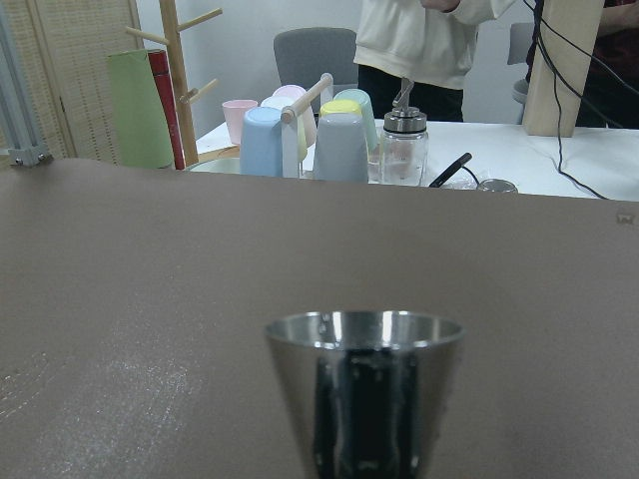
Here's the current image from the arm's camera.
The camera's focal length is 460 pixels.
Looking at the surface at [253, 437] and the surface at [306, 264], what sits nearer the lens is the surface at [253, 437].
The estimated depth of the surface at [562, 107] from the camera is 99.2cm.
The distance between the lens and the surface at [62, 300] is 34.7cm.
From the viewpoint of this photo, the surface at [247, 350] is 29.8cm away.
